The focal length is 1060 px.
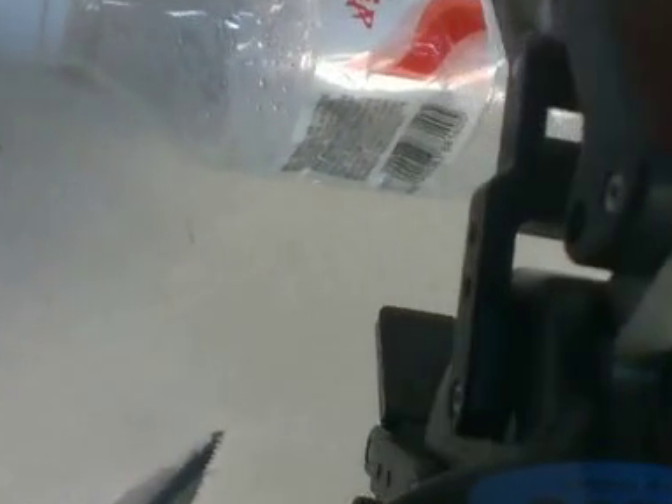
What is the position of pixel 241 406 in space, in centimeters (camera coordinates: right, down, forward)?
(-3.7, 6.1, 41.7)

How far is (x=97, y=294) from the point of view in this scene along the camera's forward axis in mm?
359

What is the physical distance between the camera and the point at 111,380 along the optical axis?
0.39 m

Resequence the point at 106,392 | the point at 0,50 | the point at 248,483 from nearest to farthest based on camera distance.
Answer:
1. the point at 0,50
2. the point at 106,392
3. the point at 248,483

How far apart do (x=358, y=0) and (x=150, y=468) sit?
0.770 ft

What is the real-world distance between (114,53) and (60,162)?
0.07 metres

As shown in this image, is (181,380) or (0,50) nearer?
(0,50)

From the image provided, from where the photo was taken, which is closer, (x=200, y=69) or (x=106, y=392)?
(x=200, y=69)

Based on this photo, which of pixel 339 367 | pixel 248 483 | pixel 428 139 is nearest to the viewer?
pixel 428 139

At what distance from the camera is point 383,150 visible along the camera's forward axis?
0.28 meters

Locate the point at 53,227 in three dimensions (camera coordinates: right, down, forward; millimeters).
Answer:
(-89, -8, 337)

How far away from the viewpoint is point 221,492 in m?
0.45

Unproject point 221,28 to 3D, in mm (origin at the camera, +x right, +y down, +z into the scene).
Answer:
(-26, -52, 252)

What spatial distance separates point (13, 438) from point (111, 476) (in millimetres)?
47

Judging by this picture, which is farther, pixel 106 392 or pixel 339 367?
pixel 339 367

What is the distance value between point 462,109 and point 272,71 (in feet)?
0.17

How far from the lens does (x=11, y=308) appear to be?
0.35 m

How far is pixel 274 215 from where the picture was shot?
0.36 metres

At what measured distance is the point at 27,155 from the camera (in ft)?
1.04

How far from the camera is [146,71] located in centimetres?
26.0

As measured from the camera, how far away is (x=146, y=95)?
267 millimetres

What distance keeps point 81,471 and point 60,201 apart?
0.429 ft
